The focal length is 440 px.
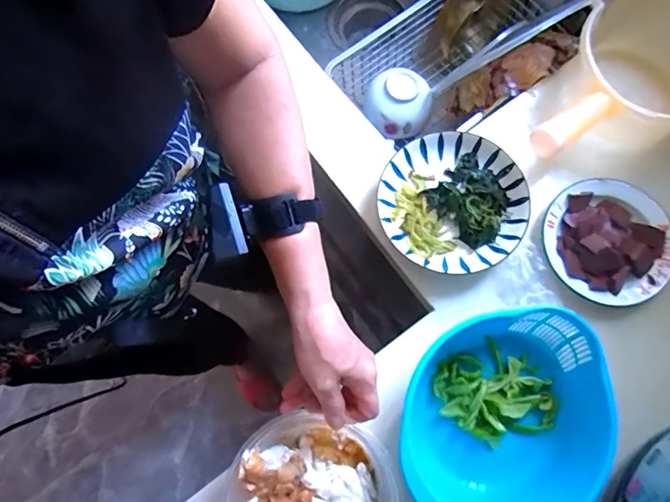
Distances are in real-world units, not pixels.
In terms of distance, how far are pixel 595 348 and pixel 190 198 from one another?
16.46 inches

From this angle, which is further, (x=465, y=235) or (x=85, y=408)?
(x=85, y=408)

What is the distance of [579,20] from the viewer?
606 mm

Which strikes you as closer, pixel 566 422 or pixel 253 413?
pixel 566 422

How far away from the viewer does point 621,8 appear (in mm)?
547

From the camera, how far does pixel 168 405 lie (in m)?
1.307

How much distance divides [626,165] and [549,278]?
0.737ft

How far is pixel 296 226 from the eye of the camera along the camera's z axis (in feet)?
1.275

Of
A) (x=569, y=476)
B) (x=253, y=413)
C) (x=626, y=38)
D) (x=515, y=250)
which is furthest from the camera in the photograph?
(x=253, y=413)

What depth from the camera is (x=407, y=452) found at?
16.71 inches

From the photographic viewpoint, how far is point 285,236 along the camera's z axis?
392 millimetres

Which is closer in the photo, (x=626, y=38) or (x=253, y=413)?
(x=626, y=38)

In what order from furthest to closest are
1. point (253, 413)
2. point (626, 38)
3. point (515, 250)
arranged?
point (253, 413) → point (626, 38) → point (515, 250)

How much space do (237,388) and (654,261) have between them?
1085mm

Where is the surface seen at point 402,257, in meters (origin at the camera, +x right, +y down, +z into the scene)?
(0.082, 0.008, 0.526)

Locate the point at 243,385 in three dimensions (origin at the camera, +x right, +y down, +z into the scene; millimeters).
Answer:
(-260, 383, 1279)

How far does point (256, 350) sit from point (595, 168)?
3.303 feet

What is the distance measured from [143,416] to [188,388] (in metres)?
0.139

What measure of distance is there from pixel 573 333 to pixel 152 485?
1321 millimetres

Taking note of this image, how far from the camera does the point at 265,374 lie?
4.197ft

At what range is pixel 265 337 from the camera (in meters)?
1.387

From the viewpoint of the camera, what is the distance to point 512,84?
603 millimetres

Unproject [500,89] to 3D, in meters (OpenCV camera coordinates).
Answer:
(0.233, -0.226, 0.610)
